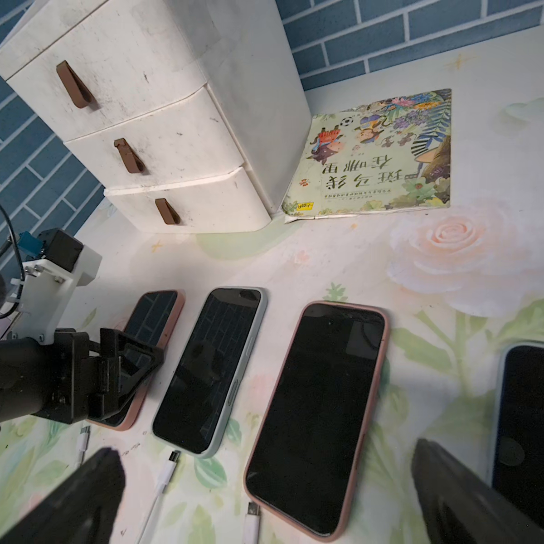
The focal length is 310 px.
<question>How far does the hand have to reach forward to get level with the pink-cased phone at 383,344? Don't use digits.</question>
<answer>Five inches</answer>
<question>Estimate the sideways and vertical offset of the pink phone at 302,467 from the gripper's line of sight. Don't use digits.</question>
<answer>One inch right / four inches down</answer>
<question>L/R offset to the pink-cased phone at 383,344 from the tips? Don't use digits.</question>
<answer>Four inches right</answer>
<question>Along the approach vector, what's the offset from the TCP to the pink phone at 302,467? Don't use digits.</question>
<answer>Three inches</answer>
